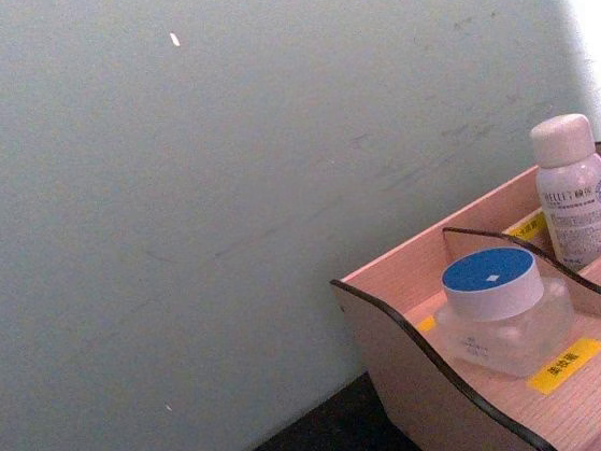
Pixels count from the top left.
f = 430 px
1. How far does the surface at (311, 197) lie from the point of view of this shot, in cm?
39.7 cm or so.
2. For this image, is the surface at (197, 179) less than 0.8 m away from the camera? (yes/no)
Yes.
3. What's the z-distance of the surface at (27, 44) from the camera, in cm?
The camera is 30.2 cm from the surface at (27, 44).
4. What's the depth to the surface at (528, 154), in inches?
Looks like 18.0 in.
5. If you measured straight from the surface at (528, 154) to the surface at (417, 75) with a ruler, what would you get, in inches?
It's about 6.5 in.
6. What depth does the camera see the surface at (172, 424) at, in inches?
I'd estimate 16.4 in.
